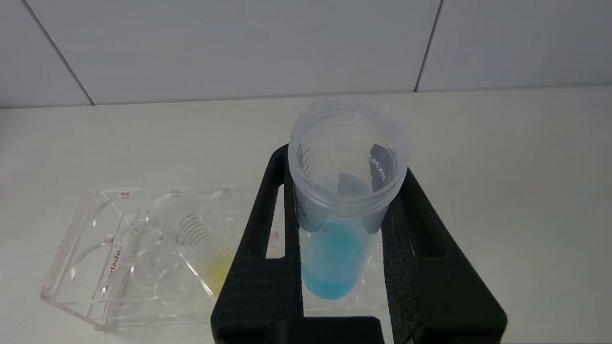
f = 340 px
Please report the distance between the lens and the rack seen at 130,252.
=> 29.5cm
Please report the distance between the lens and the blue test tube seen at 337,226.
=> 10.2cm
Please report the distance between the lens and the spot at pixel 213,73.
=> 38.6cm
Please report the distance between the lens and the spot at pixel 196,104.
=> 41.6cm
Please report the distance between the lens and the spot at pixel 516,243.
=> 30.2cm
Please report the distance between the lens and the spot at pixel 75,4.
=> 31.5cm
